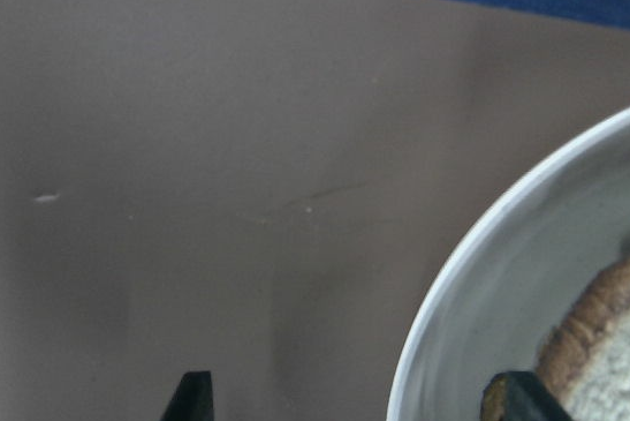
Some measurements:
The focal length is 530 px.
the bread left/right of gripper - right
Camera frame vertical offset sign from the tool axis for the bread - up
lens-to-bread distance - 14.5 centimetres
